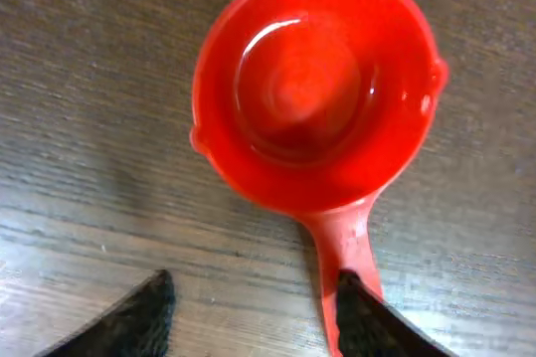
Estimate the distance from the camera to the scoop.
10.2 cm.
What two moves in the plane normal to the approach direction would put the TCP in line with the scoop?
Right by 2.0 cm, up by 5.7 cm.
